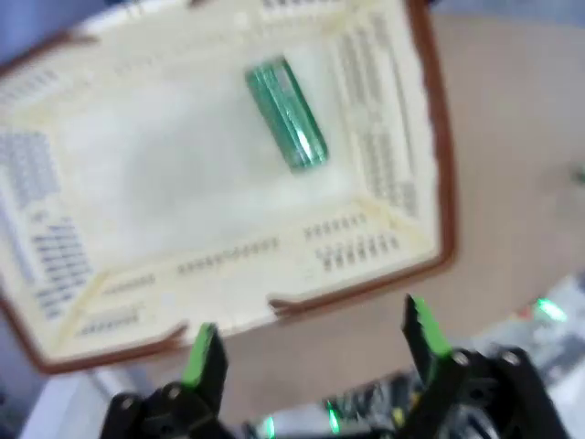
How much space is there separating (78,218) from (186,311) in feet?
0.74

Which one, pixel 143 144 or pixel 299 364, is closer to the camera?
pixel 143 144

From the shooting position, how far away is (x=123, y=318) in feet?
0.93

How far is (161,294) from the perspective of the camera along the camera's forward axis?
1.054 ft

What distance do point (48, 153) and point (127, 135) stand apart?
10.5 centimetres

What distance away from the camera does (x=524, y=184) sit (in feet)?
1.58

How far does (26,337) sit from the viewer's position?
0.680 ft

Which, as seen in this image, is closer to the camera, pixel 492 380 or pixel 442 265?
pixel 492 380

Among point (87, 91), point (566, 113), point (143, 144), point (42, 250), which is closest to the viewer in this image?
point (42, 250)

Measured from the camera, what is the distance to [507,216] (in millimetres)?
496

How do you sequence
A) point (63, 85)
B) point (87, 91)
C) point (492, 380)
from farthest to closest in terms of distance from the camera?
point (87, 91)
point (63, 85)
point (492, 380)

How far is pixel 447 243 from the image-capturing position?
0.24 metres

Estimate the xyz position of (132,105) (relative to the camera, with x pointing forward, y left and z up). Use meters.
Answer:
(0.348, 0.193, 0.144)

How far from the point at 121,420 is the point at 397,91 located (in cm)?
28.1

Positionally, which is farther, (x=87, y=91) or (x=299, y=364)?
(x=299, y=364)

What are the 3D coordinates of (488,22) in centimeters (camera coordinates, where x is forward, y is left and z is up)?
(38.4, -30.5, 31.7)

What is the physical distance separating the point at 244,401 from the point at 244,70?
1.680 feet

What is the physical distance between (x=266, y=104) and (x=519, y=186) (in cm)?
44.7

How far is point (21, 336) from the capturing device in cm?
20.3

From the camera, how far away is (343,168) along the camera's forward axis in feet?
1.36

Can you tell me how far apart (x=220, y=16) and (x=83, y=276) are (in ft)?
1.07

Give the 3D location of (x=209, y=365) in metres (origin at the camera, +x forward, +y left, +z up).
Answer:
(0.110, 0.030, -0.050)

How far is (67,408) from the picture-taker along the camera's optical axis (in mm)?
1026
